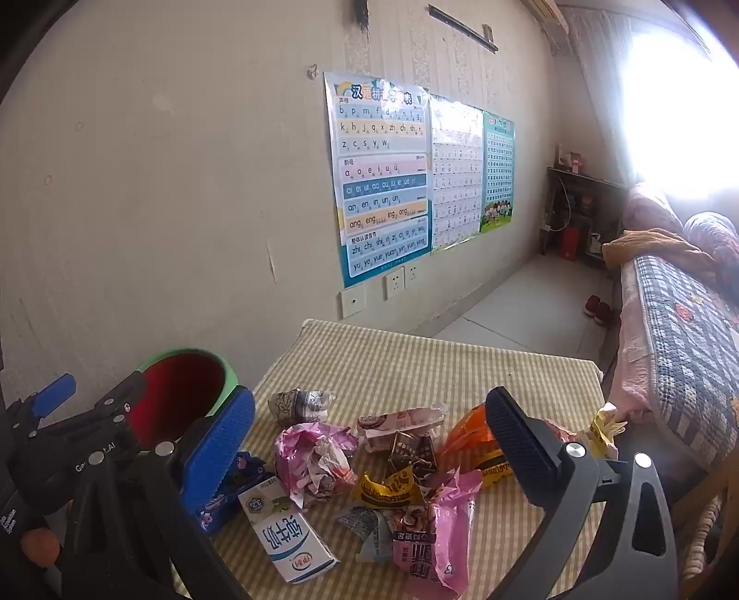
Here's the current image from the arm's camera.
Which has the larger depth value, the spot at pixel (584, 383) or the spot at pixel (594, 333)?
The spot at pixel (594, 333).
Need depth of the spot at pixel (282, 491) from the camera. Report lengths in centimetres.
Around 23.0 centimetres.
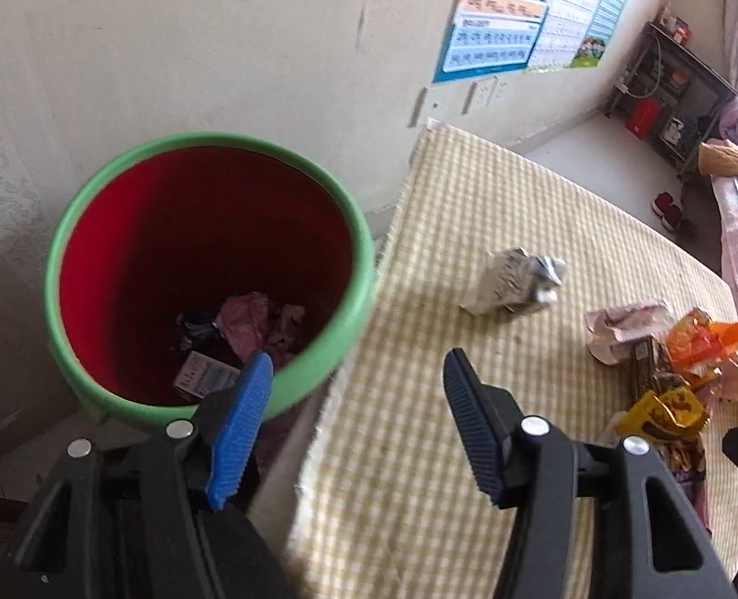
Which has the larger depth value, the spot at pixel (484, 528) or the spot at pixel (643, 159)?
The spot at pixel (643, 159).
Need depth of the spot at pixel (398, 351) from the camera. Report lengths in centimetres.
Around 24.0 centimetres.
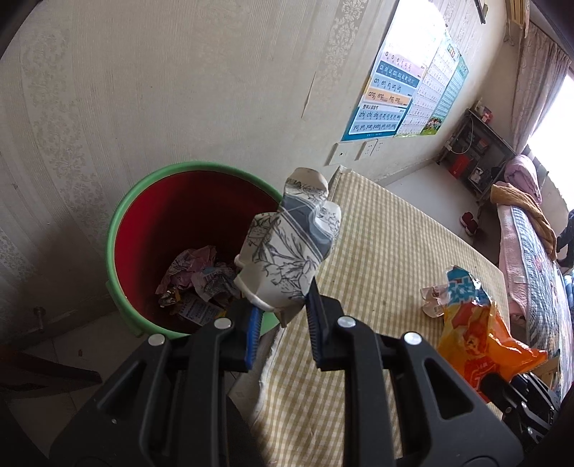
Which has the larger depth value, the spot at pixel (330, 399) or the spot at pixel (217, 121)?
The spot at pixel (217, 121).
Need depth of the spot at pixel (293, 290) from the camera. Report lengths in centimetres.
Around 9.4 centimetres.
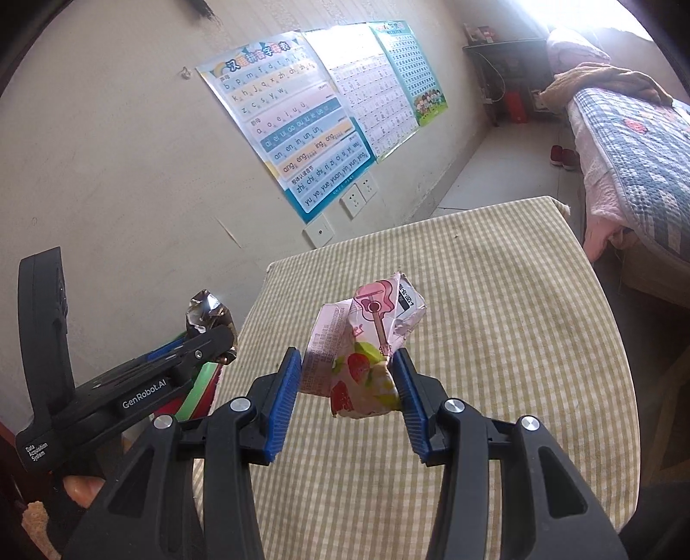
Which has the larger depth value, the spot at pixel (326, 239) or the spot at pixel (281, 127)?
The spot at pixel (326, 239).
Need depth of the spot at pixel (457, 273) from the camera. Report lengths in centimetres.
Around 31.2 centimetres.
